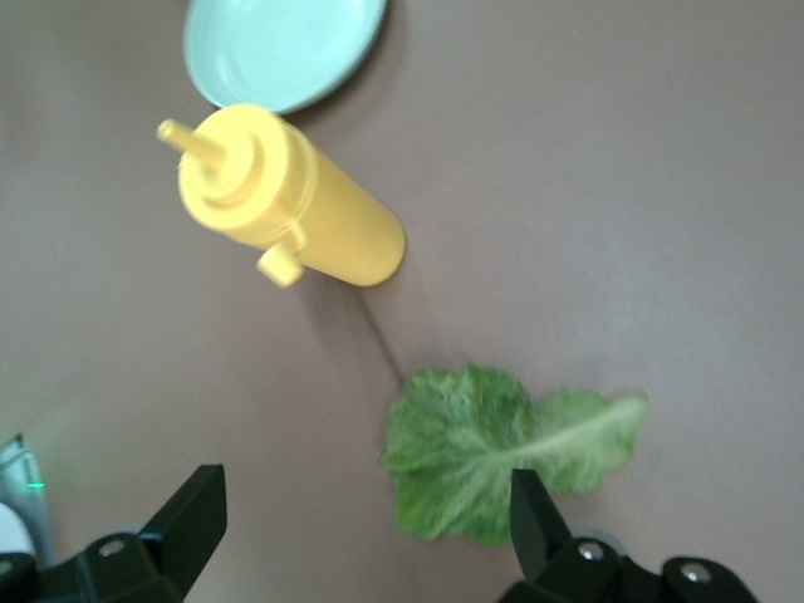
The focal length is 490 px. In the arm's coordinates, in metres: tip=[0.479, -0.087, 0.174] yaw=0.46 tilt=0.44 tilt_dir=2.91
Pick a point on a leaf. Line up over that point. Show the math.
Leaf: pixel (503, 445)
Where the gripper would land: (471, 431)
Offset right in the picture ≈ 0.019 m
Offset up in the picture ≈ -0.009 m
Picture right, in the arm's axes = (cos(yaw), sin(yaw)) = (cos(0.46), sin(0.46)) = (0.896, 0.444)
Picture up, in the arm's axes = (-sin(yaw), cos(yaw)) = (-0.444, 0.896)
Move = offset right * picture right + offset up * picture up = 0.019 * (0.896, 0.444) + (-0.009) * (-0.444, 0.896) = (0.021, 0.000) m
Goal = tip + move = (0.479, -0.087) + (0.021, 0.000) = (0.500, -0.087) m
Distance to move = sqrt(0.021^2 + 0.000^2) = 0.021 m
Already lined up (within 0.02 m)? 0.021 >= 0.02, so no
